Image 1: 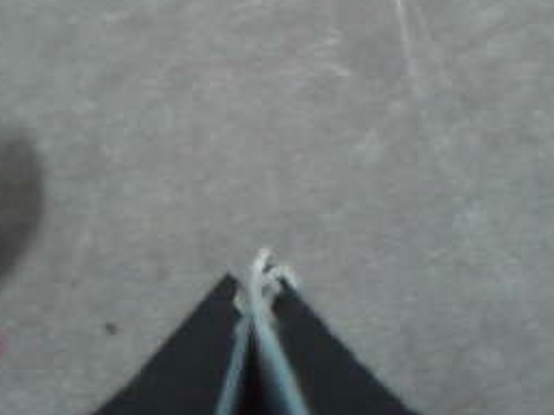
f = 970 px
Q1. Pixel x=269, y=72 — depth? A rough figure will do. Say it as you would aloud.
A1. three hundred ninety-six millimetres

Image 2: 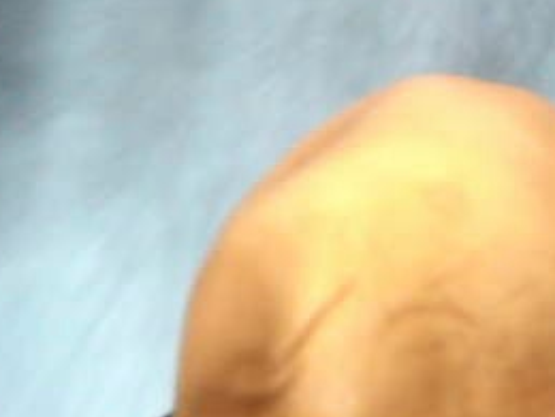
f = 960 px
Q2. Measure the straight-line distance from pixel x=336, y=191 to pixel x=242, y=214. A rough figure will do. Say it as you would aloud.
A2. eleven millimetres

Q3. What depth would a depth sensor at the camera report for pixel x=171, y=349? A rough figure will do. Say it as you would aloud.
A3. two hundred twelve millimetres

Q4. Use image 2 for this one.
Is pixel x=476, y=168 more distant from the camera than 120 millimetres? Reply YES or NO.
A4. NO

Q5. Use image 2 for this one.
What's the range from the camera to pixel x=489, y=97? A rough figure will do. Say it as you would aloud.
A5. one hundred three millimetres

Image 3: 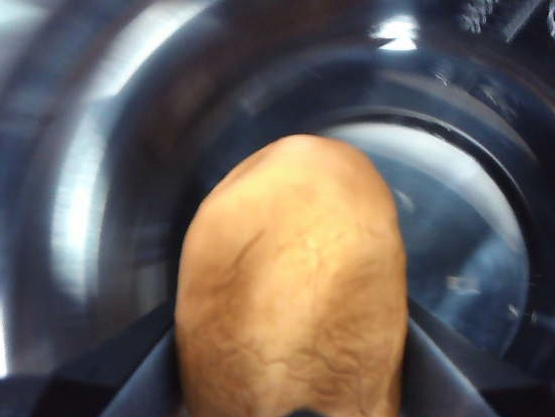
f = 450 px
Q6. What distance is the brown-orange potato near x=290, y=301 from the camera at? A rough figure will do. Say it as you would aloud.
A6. eighty-four millimetres

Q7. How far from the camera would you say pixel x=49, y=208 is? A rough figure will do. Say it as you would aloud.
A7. one hundred forty-one millimetres

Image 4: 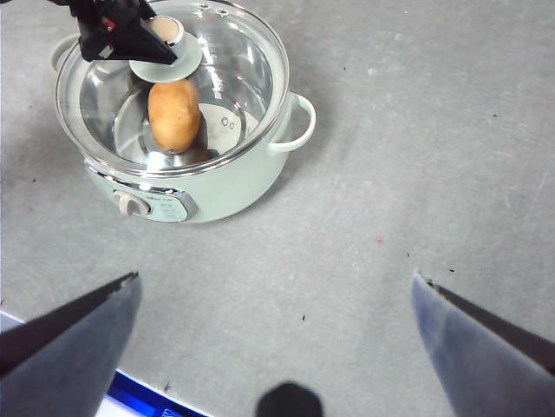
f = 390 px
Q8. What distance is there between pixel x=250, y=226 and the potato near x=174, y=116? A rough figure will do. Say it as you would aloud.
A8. one hundred sixty-one millimetres

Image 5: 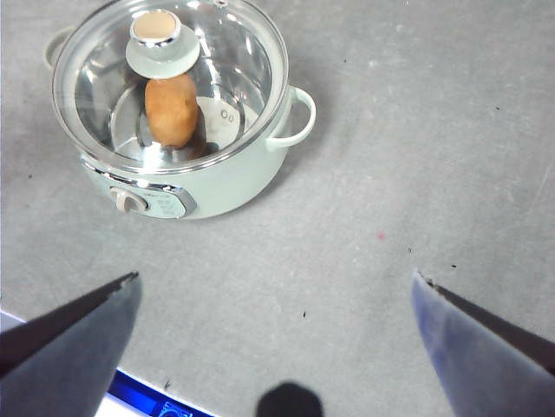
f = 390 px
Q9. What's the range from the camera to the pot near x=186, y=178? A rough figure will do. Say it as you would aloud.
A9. three hundred seventy-one millimetres

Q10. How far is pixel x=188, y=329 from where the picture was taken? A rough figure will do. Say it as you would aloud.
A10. four hundred forty-one millimetres

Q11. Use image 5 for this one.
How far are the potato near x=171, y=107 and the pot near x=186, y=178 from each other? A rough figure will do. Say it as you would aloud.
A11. one hundred millimetres

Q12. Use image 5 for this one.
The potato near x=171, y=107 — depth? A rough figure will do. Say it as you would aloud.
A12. four hundred twenty-three millimetres

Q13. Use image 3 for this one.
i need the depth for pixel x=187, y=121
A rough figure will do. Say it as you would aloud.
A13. one hundred sixty-six millimetres

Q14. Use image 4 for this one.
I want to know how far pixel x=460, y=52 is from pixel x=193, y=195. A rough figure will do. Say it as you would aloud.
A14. four hundred seventy-eight millimetres

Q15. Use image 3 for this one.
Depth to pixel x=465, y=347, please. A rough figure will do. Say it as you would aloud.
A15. ninety-four millimetres

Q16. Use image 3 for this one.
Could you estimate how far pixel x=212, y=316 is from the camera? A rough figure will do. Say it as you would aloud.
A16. eighty-eight millimetres

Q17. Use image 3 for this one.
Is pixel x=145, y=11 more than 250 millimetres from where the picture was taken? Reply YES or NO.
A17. NO

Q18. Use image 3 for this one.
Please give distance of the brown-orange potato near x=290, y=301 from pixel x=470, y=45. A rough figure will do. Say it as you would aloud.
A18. one hundred twenty-seven millimetres

